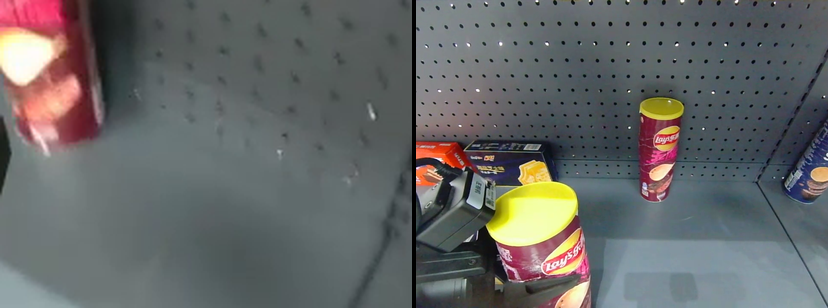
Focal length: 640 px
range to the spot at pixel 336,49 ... 0.345 m
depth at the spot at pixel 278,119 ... 0.408 m
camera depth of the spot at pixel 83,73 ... 0.415 m
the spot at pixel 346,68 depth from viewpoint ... 0.351 m
